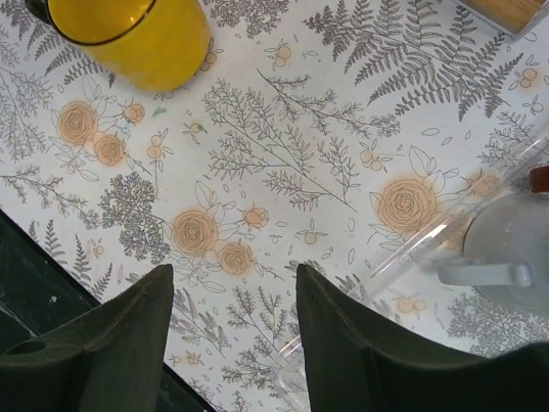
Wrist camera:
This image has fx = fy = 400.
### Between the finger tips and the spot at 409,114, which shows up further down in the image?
The finger tips are further down in the image.

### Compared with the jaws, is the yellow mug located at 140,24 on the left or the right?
I'd say left.

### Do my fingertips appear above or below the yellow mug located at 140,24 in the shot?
In the shot, the fingertips are below the yellow mug located at 140,24.

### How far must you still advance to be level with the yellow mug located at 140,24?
15.9 cm in the pointing direction.

